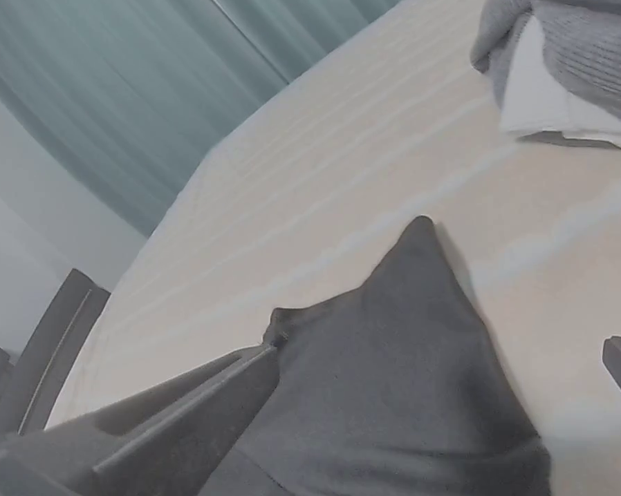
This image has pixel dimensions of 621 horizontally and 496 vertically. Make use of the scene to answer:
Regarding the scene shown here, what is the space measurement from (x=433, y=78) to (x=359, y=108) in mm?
122

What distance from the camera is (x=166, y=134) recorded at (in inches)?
72.53

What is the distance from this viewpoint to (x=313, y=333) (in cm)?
20.7

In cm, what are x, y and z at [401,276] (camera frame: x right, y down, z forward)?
(4.3, 1.5, 17.2)

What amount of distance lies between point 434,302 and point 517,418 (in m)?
0.060

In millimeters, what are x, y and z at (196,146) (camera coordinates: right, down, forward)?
(-610, -495, 1851)

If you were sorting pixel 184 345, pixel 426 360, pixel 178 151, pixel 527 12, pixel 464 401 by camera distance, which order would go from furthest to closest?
pixel 178 151 > pixel 184 345 > pixel 527 12 > pixel 426 360 > pixel 464 401

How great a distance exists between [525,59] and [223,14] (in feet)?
4.780

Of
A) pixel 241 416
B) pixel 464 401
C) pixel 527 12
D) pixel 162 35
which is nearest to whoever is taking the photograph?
pixel 241 416

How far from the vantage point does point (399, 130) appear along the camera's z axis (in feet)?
1.019

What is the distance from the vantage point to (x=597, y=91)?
0.108 meters

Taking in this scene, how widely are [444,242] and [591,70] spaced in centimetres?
11.7

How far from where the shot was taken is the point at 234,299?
357mm

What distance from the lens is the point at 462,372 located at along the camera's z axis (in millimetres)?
124

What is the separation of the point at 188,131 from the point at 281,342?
1783 mm

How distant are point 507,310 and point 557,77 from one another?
0.116 metres

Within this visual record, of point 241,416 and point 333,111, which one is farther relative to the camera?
point 333,111

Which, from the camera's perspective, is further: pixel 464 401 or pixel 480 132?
pixel 480 132

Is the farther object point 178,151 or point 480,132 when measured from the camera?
point 178,151

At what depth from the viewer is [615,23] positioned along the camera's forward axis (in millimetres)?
90

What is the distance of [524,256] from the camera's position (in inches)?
5.61

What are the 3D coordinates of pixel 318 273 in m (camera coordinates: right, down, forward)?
(0.005, 0.019, 0.269)

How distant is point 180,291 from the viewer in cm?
51.1
